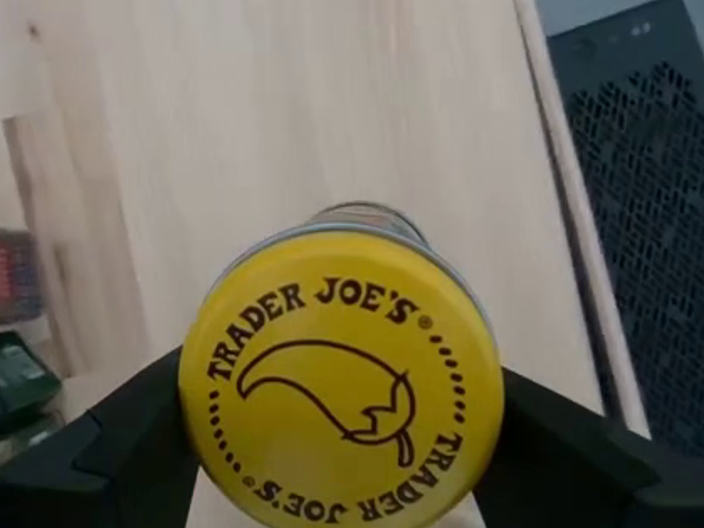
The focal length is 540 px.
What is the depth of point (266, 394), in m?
0.080
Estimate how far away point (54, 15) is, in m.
0.403
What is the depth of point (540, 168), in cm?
24.8
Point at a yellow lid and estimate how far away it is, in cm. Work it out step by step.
Pixel: (341, 392)
Endpoints: (180, 388), (501, 388)
Apparent size = 501 - 180 = 321 px
Real size: about 4.7 cm
Depth = focal length * real size / apparent size = 540 * 4.7 / 321 = 7.9 cm
